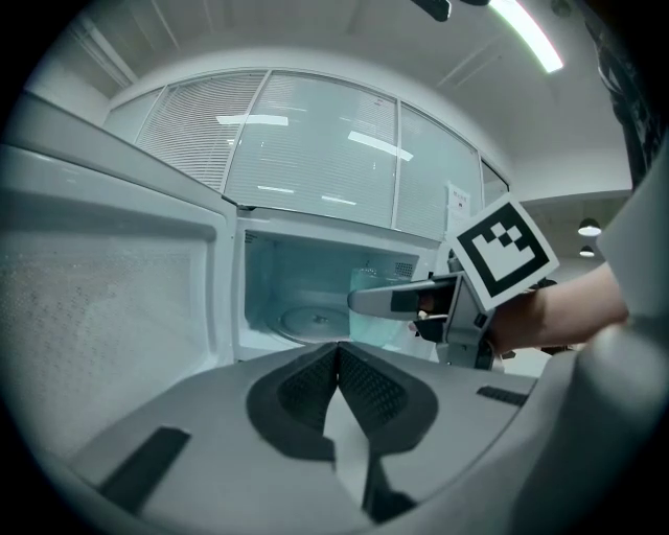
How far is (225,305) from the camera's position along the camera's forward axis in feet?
0.580

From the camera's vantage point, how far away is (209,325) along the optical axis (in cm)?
15.0

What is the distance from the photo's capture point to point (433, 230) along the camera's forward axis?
1.071 metres

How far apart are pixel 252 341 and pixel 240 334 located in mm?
25

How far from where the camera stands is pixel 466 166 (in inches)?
44.09

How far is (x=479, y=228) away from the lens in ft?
0.293

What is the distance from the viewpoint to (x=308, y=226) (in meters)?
0.212

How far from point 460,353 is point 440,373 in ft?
0.272

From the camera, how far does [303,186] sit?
0.849m

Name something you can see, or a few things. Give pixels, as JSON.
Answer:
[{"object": "glass turntable", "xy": [303, 321]}]

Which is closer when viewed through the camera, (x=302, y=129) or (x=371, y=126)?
(x=302, y=129)

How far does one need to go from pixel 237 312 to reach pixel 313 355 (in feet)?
0.576

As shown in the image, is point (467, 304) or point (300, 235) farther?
point (300, 235)

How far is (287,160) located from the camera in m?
0.812

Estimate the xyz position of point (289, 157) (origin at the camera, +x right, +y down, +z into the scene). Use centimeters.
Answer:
(-27.9, -65.6, 81.1)

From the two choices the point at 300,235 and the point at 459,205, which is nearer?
the point at 300,235

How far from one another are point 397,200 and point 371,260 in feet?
2.483

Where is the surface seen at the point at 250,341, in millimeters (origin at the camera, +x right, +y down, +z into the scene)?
(-140, 122, 226)
